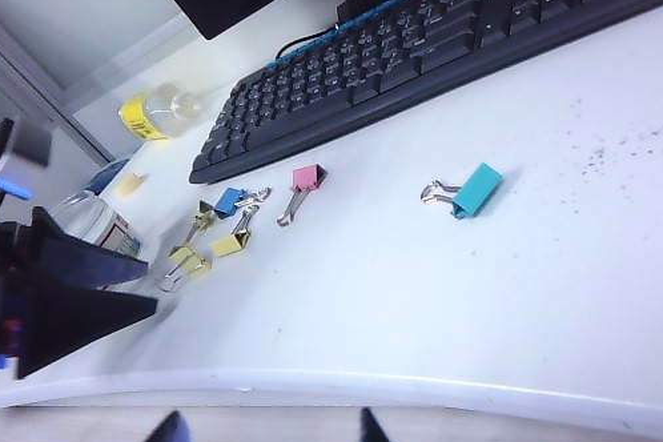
**Question:** Does the direction the gripper faces take it within 40 mm of the blue clip at pixel (467, 200)?
A: Yes
B: No
**Answer:** B

**Question:** Compute the distance along the gripper's forward axis from the finger tips to the blue clip at pixel (467, 200).
A: 277 mm
B: 686 mm
C: 436 mm
D: 176 mm
**Answer:** D

